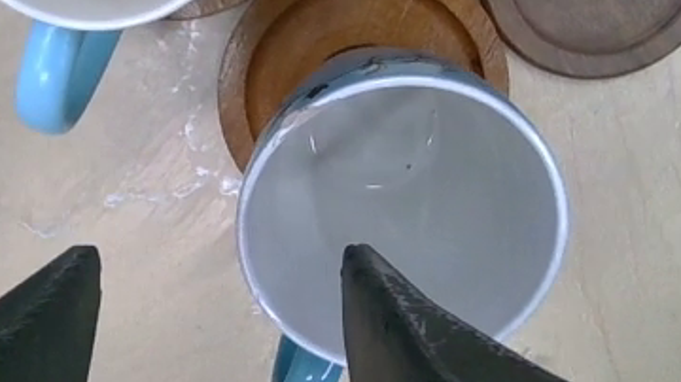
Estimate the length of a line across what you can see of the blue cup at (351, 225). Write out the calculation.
True size ~ 8.0 cm
Edges: (244, 270), (545, 145)
Apparent size = sqrt((545 - 244)**2 + (270 - 145)**2) = 326 px
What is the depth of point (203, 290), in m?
0.320
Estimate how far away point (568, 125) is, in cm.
28.8
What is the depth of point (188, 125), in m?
0.298
